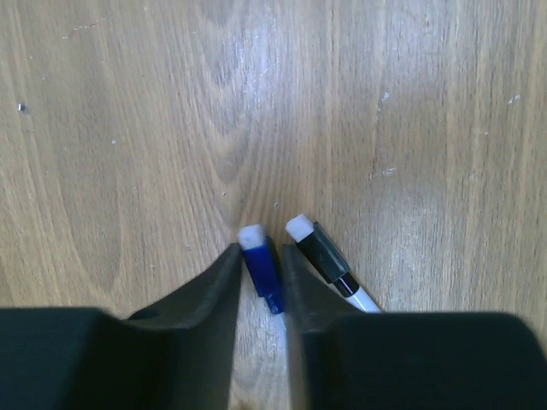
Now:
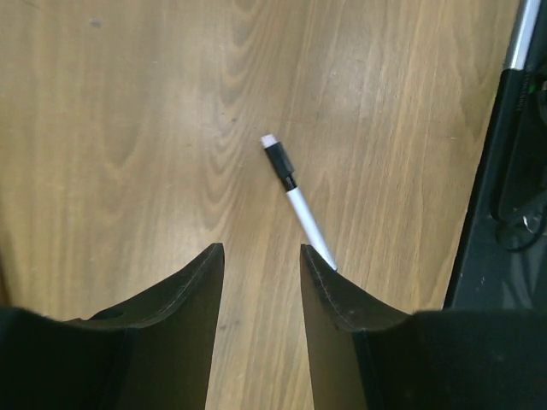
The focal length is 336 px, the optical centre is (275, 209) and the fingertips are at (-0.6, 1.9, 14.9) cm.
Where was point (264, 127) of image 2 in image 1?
[290, 205]
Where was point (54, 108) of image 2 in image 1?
[14, 233]
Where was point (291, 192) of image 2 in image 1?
[351, 298]
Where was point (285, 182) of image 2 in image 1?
[339, 287]
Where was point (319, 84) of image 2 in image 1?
[367, 112]
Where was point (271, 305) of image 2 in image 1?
out of view
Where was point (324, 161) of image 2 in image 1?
[399, 237]
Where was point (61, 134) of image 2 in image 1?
[31, 263]
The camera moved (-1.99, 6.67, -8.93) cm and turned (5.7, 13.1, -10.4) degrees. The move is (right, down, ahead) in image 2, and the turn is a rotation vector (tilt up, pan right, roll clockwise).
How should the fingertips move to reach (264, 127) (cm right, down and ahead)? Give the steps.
Same point in image 1: (290, 205)
Lens distortion: small
Corrected for the turn = (290, 205) rotated by (-5.7, -13.1, 10.4) degrees = (210, 234)
Disparity in y = 234 - 127 = 107 px
Pixels from centre = 234 - 209 = 25 px
Depth = (focal length * move down - pixels from centre * move ahead) / disparity = (336 * 6.67 - 25 * (-8.93)) / 107 = (2241.12 - (-223.25)) / 107 = 2464.37 / 107 = 23.0 cm
Right of the camera = (x - centre x) * depth / focal length = (264 - 275) * 23.0 / 336 = -0.8 cm
Down from the camera = (y - centre y) * depth / focal length = (127 - 209) * 23.0 / 336 = -5.6 cm
From the fingertips = (right, down, depth) - fingertips = (-0.8, -5.6, 23.0) - (-0.6, 1.9, 14.9) = (-0.2, -7.5, 8.1) cm
Between the fingers? no
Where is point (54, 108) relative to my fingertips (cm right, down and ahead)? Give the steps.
Same point in image 1: (14, 233)
Lens distortion: small
Corrected for the turn = (14, 233) rotated by (-5.7, -13.1, 10.4) degrees = (-145, 209)
Disparity in x = -145 - 54 = -199 px
Pixels from centre = -145 - 275 = -420 px
Depth = (focal length * move right - pixels from centre * move ahead) / disparity = (336 * (-1.99) - (-420) * (-8.93)) / (-199) = (-668.64 - 3750.6) / (-199) = -4419.24 / (-199) = 22.2 cm
Right of the camera ~ -14.9 cm
Down from the camera ~ -6.7 cm
From the fingertips = (right, down, depth) - fingertips = (-14.9, -6.7, 22.2) - (-0.6, 1.9, 14.9) = (-14.3, -8.6, 7.3) cm
Between the fingers? no
